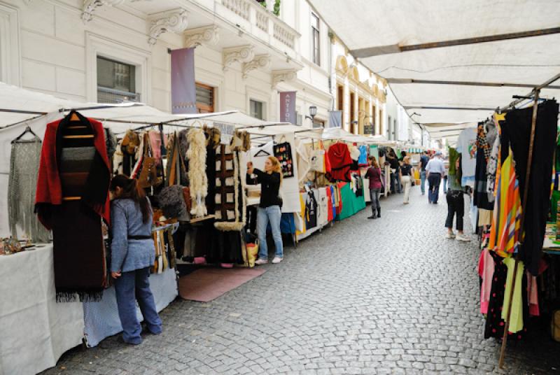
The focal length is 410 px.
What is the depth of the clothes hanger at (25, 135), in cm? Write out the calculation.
Edge pixels: (11, 141), (41, 139)
Actual size ≈ 29.9 cm
Size in the image = sqrt((41 - 11)^2 + (141 - 139)^2) = 30 px
Distance = focal length * actual size / size in the image = 410 * 29.9 / 30 = 408.6 cm
